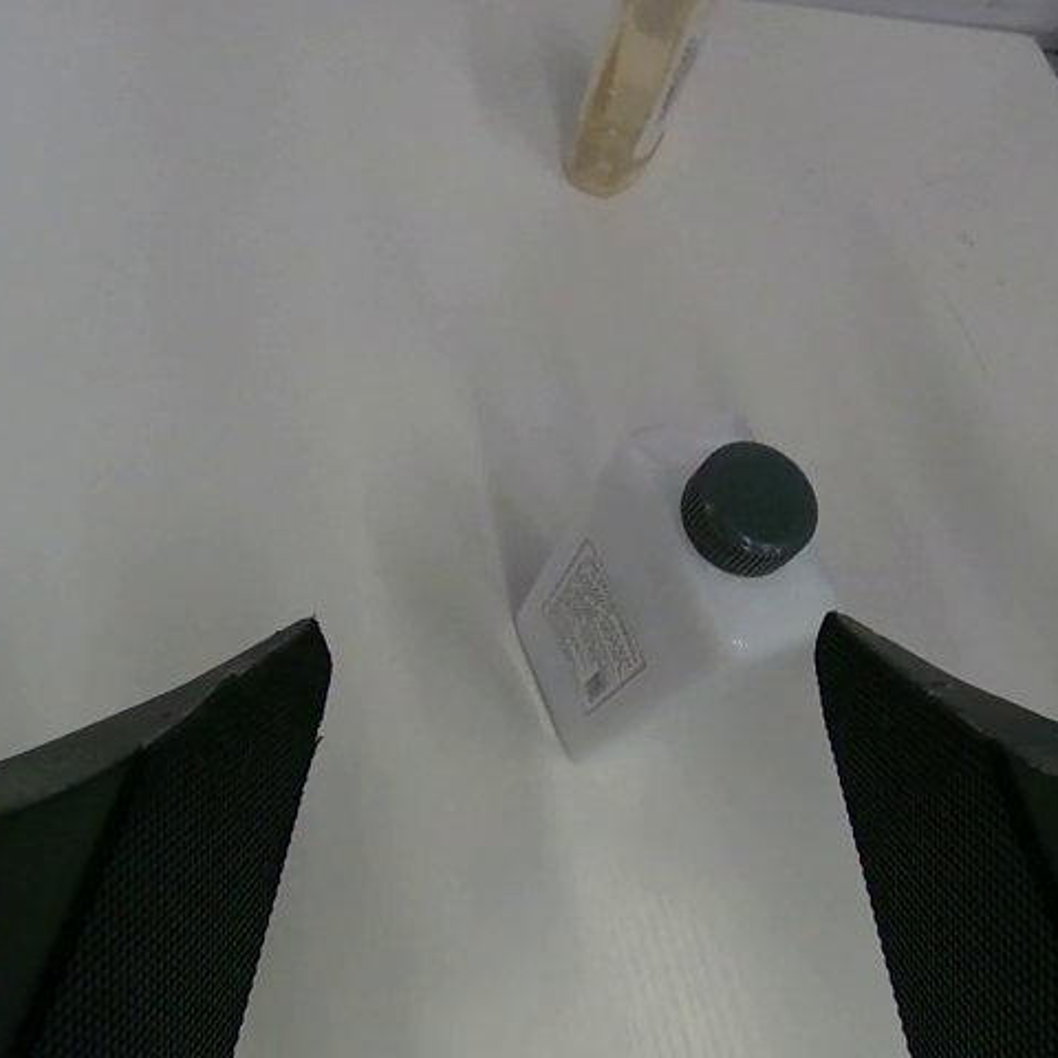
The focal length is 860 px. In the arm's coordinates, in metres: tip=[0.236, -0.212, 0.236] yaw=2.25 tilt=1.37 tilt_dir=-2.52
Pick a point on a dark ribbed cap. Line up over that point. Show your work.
Dark ribbed cap: pixel (746, 505)
Going straight down, the gripper lands at: (426, 832)
Gap right in the image ≈ 0.061 m
Gap up in the image ≈ 0.060 m
Image right, in the arm's axes = (cos(yaw), sin(yaw)) = (cos(2.25), sin(2.25)) = (-0.628, 0.778)
Image up, in the arm's axes = (-sin(yaw), cos(yaw)) = (-0.778, -0.628)
Move = gap right × image right + gap up × image up = 0.061 × (-0.628, 0.778) + 0.060 × (-0.778, -0.628) = (-0.085, 0.010) m
Goal = tip + move = (0.236, -0.212) + (-0.085, 0.010) = (0.151, -0.202) m
Distance to move = √((-0.085)² + 0.010²) = 0.086 m
Lined up already (within 0.02 m)? 0.086 ≥ 0.02, so no
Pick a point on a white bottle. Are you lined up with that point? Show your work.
White bottle: pixel (688, 583)
Going straight down, the gripper lands at: (426, 832)
Gap right in the image ≈ 0.053 m
Gap up in the image ≈ 0.046 m
Image right, in the arm's axes = (cos(yaw), sin(yaw)) = (cos(2.25), sin(2.25)) = (-0.628, 0.778)
Image up, in the arm's axes = (-sin(yaw), cos(yaw)) = (-0.778, -0.628)
Move = gap right × image right + gap up × image up = 0.053 × (-0.628, 0.778) + 0.046 × (-0.778, -0.628) = (-0.069, 0.012) m
Goal = tip + move = (0.236, -0.212) + (-0.069, 0.012) = (0.167, -0.200) m
Distance to move = √((-0.069)² + 0.012²) = 0.070 m
Lined up (within 0.02 m)? 0.070 ≥ 0.02, so no
